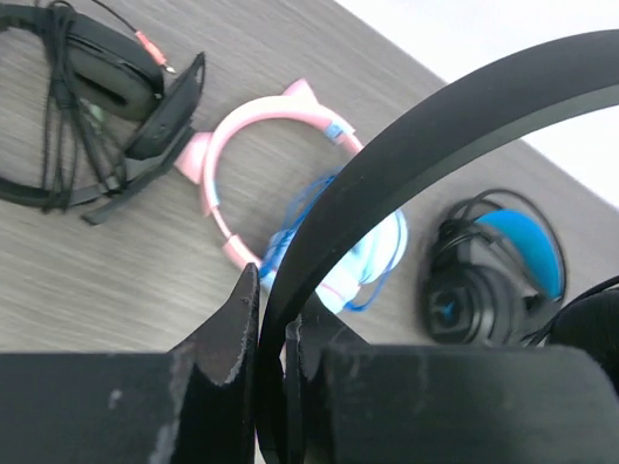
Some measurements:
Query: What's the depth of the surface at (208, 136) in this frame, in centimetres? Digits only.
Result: 40.1
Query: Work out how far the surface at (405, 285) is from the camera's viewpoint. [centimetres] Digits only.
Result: 50.8
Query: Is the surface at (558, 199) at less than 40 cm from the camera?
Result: no
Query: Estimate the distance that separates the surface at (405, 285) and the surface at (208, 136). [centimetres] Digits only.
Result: 26.3
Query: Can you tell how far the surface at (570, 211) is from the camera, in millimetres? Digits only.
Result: 675
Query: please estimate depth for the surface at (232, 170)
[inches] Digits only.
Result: 16.9
